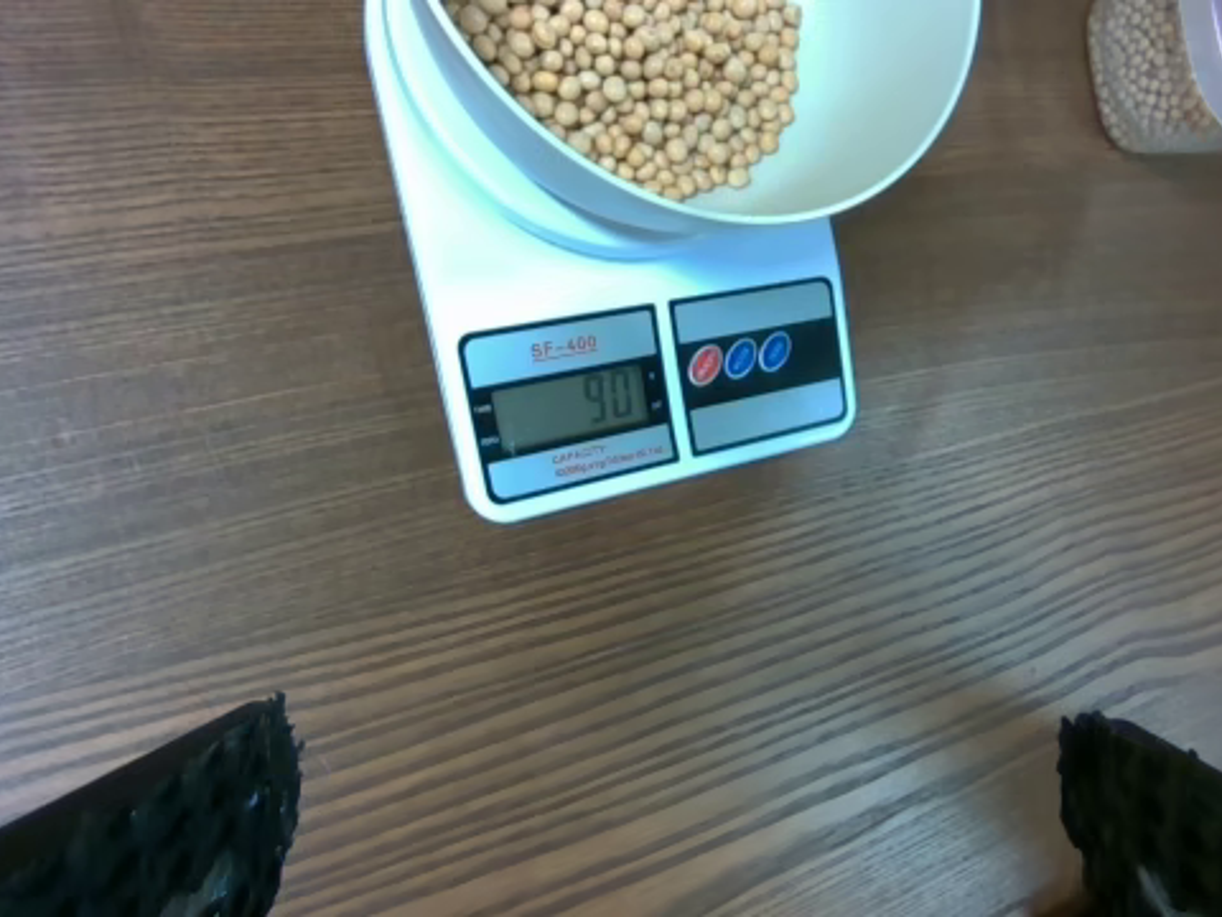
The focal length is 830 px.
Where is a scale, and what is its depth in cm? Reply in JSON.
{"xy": [642, 352], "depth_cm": 28.3}
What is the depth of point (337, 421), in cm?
26.1
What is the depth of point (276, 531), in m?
0.254
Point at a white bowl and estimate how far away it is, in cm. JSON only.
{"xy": [887, 49], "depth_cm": 26.0}
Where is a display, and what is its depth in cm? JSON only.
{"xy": [581, 406], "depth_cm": 27.5}
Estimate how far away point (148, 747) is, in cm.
23.9
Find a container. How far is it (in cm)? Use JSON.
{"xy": [1182, 105], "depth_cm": 35.5}
